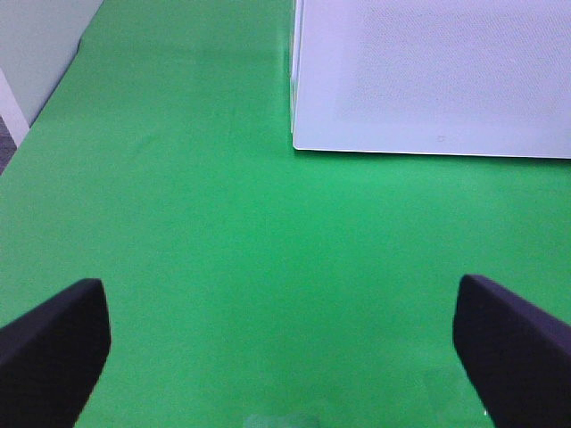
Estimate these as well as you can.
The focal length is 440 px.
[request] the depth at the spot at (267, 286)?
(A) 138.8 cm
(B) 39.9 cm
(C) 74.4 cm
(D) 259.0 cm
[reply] (B)
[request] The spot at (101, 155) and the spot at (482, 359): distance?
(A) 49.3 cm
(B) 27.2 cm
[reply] (A)
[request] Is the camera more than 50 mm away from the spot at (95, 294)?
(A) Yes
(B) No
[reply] (A)
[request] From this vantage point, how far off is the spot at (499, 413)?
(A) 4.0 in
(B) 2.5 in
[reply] (A)
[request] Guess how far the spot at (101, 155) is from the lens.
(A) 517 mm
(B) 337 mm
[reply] (A)
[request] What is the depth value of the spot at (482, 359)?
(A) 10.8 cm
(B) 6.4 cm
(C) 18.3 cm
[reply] (A)
